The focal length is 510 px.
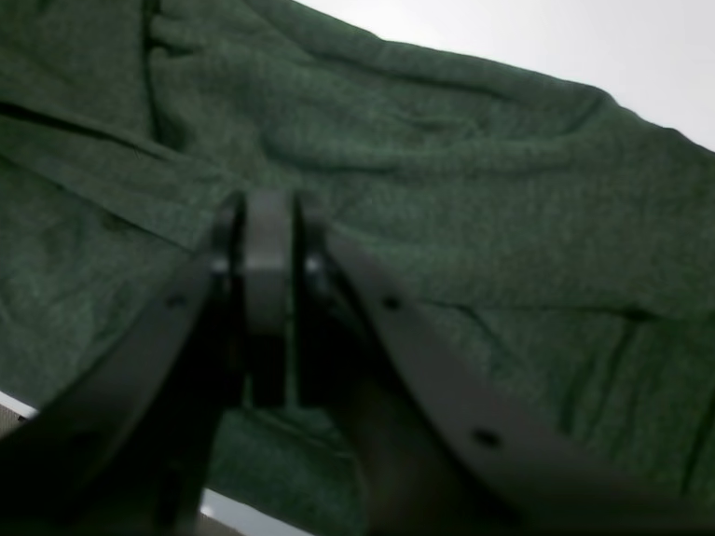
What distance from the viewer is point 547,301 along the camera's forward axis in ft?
0.611

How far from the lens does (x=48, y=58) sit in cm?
17.3

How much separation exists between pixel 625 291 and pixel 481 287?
48 mm

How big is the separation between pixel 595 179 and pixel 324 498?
0.150 m

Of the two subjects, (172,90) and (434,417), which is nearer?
(434,417)

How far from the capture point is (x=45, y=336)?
186 millimetres

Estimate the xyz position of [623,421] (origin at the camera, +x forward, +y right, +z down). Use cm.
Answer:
(19.0, 9.3, 5.4)

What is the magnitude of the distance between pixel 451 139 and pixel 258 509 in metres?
0.156

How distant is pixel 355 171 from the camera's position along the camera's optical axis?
0.591 ft

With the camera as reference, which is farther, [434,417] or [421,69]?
[421,69]

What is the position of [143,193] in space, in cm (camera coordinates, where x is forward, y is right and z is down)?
(17.8, -7.8, -2.7)

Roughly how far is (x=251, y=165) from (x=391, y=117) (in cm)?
5.2

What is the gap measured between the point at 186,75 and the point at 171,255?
64mm

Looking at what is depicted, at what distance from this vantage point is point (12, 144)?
0.175 metres

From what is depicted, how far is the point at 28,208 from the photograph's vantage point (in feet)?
0.591

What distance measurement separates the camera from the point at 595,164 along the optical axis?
17.9 cm

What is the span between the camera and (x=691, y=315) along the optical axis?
0.187 metres

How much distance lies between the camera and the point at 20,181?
0.587 ft

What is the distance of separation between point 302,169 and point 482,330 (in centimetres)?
8.7

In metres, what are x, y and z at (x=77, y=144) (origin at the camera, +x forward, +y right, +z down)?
(0.177, -0.102, -0.045)
